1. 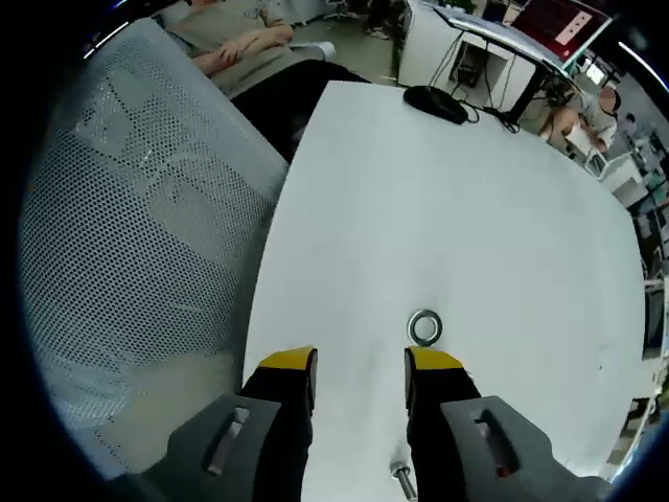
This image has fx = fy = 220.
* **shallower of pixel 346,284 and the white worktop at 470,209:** pixel 346,284
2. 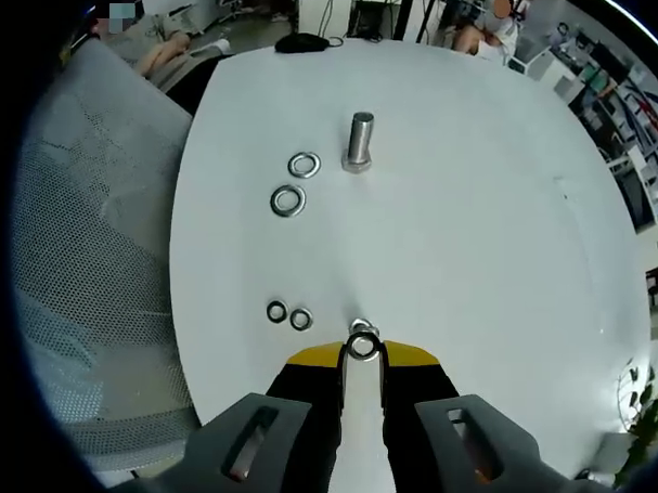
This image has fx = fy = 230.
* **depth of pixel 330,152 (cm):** 24.8
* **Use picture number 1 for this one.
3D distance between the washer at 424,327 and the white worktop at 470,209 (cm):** 15.2
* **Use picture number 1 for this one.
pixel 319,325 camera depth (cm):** 19.6
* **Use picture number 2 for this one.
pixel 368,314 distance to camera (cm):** 19.3
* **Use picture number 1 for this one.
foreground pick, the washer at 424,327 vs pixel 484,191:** washer at 424,327
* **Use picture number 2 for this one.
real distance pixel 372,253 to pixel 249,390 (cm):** 17.4
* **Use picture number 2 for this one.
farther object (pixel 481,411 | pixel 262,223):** pixel 262,223
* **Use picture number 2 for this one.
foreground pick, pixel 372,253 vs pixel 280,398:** pixel 280,398
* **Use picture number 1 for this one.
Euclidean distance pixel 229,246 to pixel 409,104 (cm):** 34.3
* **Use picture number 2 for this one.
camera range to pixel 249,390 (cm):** 17.1
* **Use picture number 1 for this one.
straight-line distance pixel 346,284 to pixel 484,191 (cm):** 21.8
